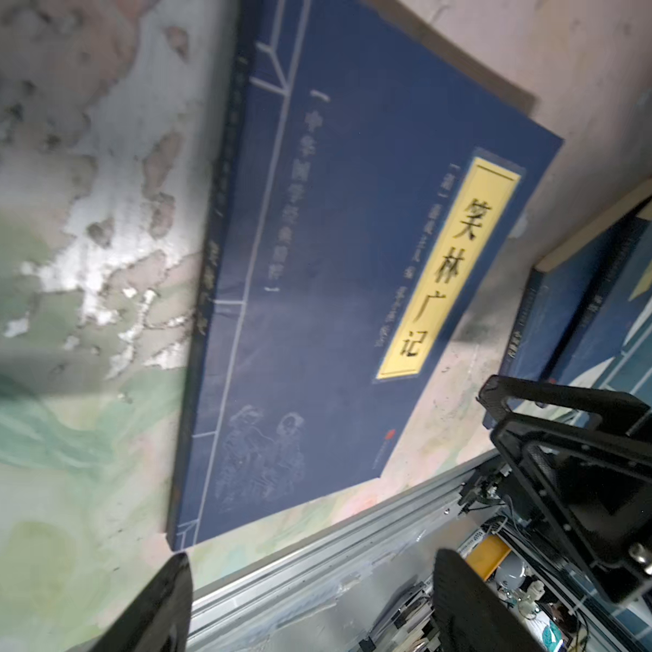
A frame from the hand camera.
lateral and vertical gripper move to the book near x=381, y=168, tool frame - 2.2cm right, 8.5cm up
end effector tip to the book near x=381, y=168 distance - 10.5cm
